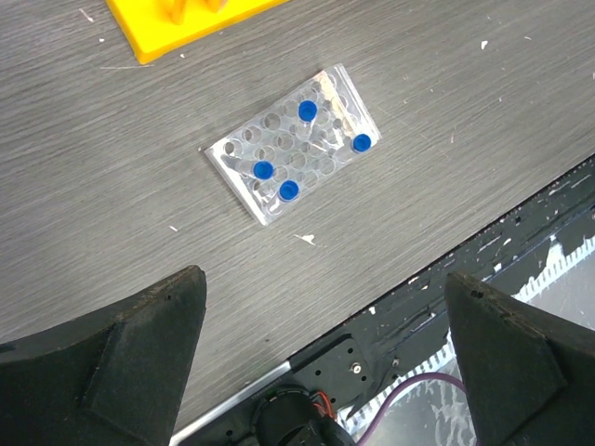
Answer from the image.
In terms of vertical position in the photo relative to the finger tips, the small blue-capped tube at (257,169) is further up.
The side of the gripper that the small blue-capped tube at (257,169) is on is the left.
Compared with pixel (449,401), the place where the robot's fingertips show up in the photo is higher.
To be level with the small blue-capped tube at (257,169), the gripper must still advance 0.122 meters.
